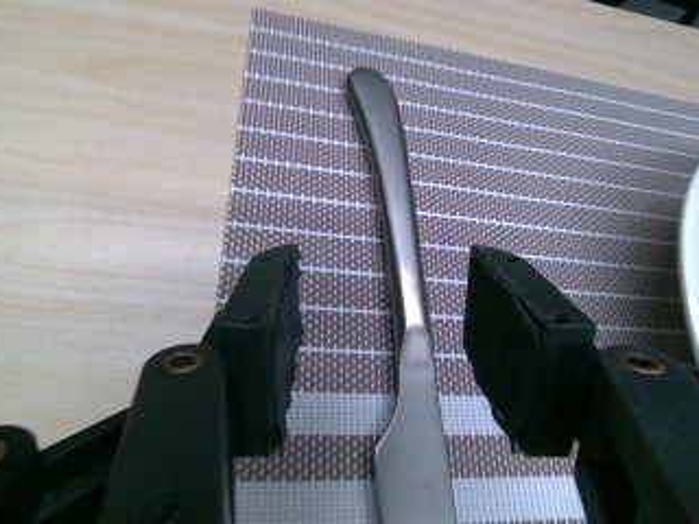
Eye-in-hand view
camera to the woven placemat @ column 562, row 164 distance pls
19.9 centimetres
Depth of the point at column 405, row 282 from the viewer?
14.9 centimetres
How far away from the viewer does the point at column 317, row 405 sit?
13.1 centimetres
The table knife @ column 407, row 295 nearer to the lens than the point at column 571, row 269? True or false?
True
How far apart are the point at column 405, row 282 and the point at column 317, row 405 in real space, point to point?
4.6 centimetres
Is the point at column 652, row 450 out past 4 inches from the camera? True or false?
False
